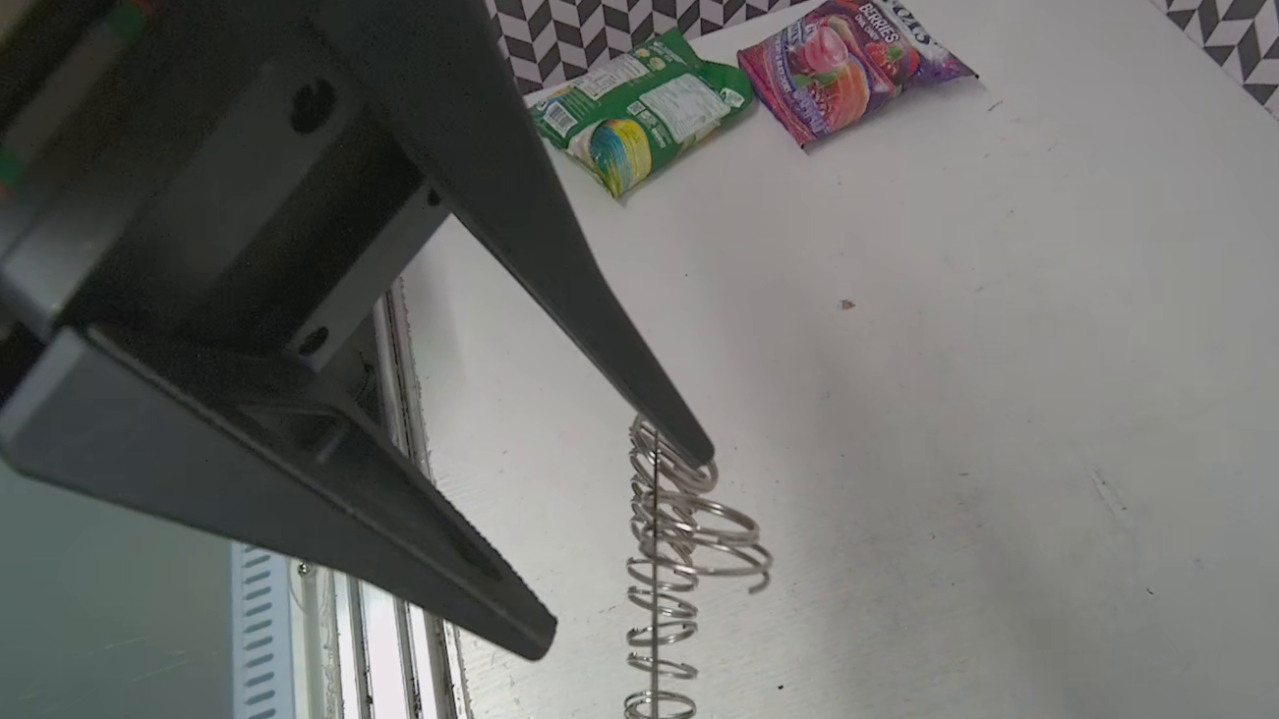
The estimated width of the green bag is 15.1cm.
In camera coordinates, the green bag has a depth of 56.2cm.
